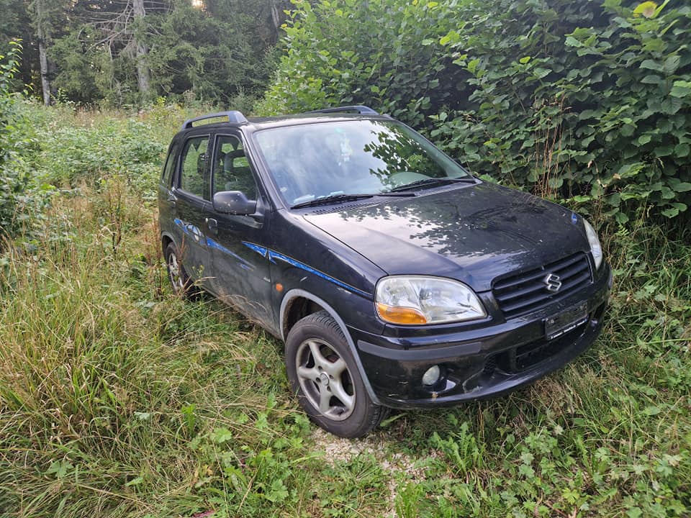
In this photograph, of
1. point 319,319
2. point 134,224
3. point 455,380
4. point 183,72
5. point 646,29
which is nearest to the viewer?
point 455,380

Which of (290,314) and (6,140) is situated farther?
(6,140)

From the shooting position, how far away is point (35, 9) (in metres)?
23.6

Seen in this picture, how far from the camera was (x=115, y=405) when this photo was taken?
2527 mm

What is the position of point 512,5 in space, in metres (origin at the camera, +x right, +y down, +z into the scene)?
(1.46, -2.21, 4.07)

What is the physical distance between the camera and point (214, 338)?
355 centimetres

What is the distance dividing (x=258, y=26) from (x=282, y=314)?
2973 cm

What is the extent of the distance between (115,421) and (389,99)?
4.63 metres

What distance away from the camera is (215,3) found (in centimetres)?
2691

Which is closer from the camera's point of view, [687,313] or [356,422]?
[356,422]

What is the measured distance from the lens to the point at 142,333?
292cm

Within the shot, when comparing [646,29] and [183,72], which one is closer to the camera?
[646,29]

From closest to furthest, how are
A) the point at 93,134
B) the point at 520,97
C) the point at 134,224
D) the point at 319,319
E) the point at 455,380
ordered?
the point at 455,380 < the point at 319,319 < the point at 520,97 < the point at 134,224 < the point at 93,134

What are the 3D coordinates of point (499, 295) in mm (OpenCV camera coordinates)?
(735, 174, 2236)

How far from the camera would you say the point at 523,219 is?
2740 mm

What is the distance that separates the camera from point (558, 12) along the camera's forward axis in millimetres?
3975

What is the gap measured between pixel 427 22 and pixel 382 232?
354 cm

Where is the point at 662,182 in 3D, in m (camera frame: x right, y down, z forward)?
(2.34, -0.57, 3.45)

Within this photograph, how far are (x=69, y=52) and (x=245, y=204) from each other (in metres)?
25.5

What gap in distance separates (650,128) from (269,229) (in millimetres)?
2887

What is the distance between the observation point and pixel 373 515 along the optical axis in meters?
2.21

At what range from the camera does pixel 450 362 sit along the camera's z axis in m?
2.15

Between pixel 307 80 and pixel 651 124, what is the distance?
4241mm
